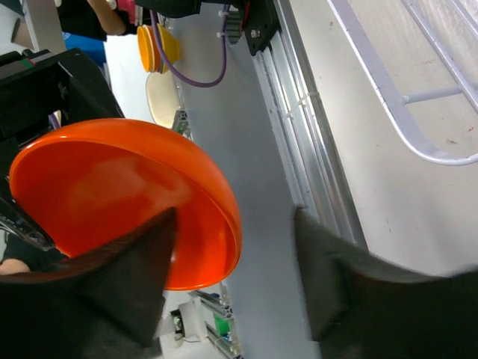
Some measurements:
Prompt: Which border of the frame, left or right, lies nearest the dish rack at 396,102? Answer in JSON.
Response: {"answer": "right"}

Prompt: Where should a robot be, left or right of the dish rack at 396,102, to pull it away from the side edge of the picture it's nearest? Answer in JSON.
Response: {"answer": "left"}

